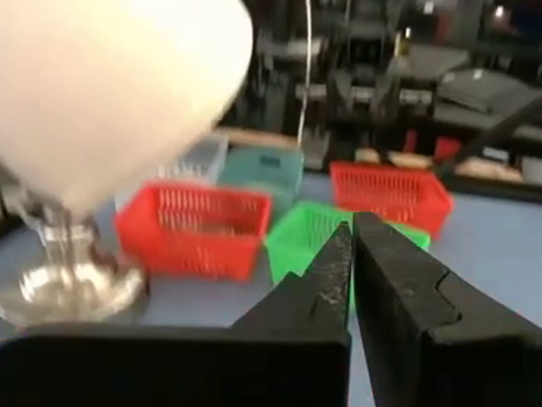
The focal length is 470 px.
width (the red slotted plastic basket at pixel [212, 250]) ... 0.147 m.
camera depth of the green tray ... 0.500 m.
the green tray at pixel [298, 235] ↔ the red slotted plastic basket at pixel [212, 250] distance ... 0.094 m.
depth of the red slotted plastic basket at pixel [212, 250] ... 0.465 m.
